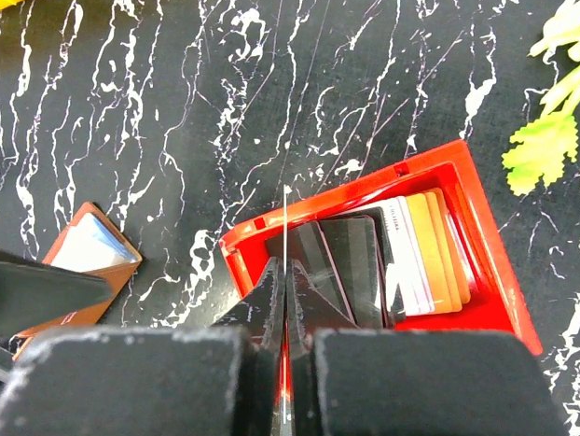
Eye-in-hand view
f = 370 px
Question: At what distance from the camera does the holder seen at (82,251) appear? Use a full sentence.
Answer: In this image, the depth of the holder seen at (82,251) is roughly 35.7 centimeters.

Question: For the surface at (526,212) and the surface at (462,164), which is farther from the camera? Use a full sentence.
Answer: Seen from the camera, of the surface at (526,212) and the surface at (462,164) the further one is the surface at (526,212).

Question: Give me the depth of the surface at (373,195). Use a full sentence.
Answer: The surface at (373,195) is at a depth of 23.8 centimeters.

